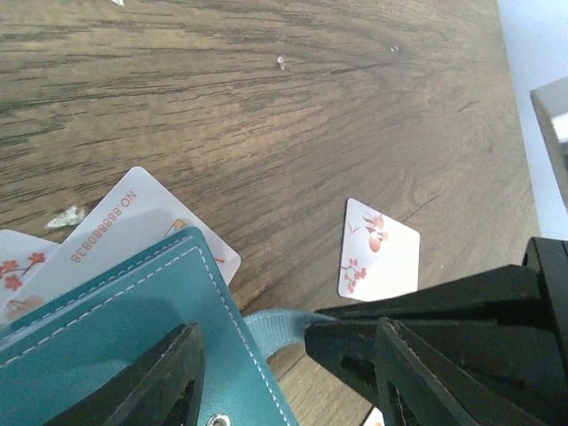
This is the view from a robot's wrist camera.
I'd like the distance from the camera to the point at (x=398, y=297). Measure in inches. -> Approximately 5.0in
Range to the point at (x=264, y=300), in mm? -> Approximately 147mm
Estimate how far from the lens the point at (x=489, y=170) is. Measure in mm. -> Approximately 375mm
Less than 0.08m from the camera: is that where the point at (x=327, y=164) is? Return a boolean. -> False
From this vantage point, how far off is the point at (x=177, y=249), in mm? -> Approximately 103mm
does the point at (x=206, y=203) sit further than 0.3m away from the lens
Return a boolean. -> False
